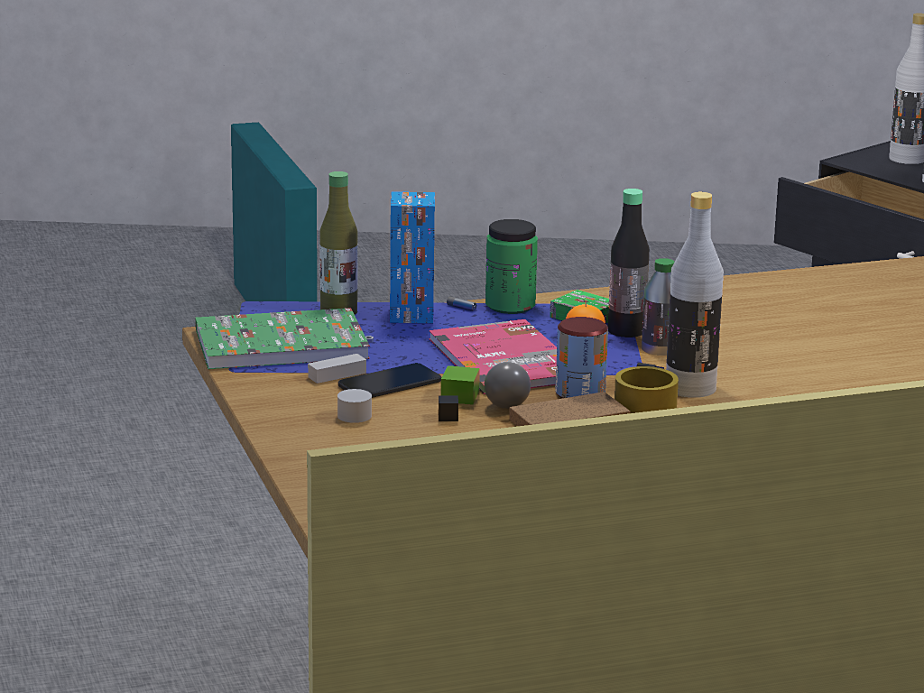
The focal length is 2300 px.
Estimate the camera's range to the point at column 405, row 272. Tell me briefly. Close to 3.63 metres.
I'm wondering how far the cylinder at column 354, row 405 is from the can at column 581, row 356. Tell me briefly. Straight line: 0.34 metres.
Checking: how far is the cylinder at column 354, row 405 from my camera right now? Tell me briefly. Somewhere near 3.27 metres.
Need depth of the can at column 581, row 356 from the camera. Tell me briefly. It's roughly 3.33 metres from the lens.
I'd like to know the distance between the point at column 613, row 308 and the block at column 337, row 368. Tell me briefly. Roughly 0.47 metres.
What's the camera depth reading for the block at column 337, row 368? Tell me briefly. It's about 3.43 metres away.
